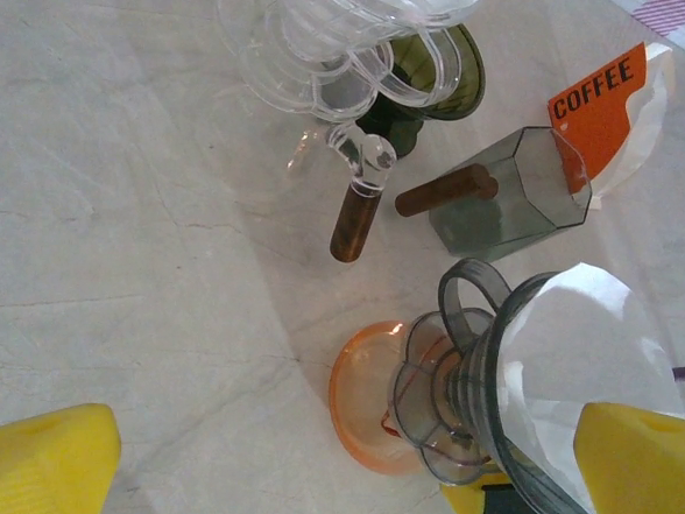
what's the real distance pixel (537, 507) to pixel (663, 167)
Around 0.610 metres.
Between pixel (680, 108) and pixel (122, 176), how far is it?
About 0.775 metres apart.
Judge whether pixel (186, 342) lies more than 0.1 metres away from the camera. (Y/N)
Y.
How far off is pixel (680, 108) from whoever took this picture?
Roughly 0.678 metres.
How much farther away does pixel (663, 167) sit than pixel (368, 180)?
0.357 metres behind.
depth of pixel (195, 120)
Roughly 0.318 metres from the viewpoint.
Would you say pixel (122, 176) sits under 0.6 metres away from the camera? (Y/N)
Y.
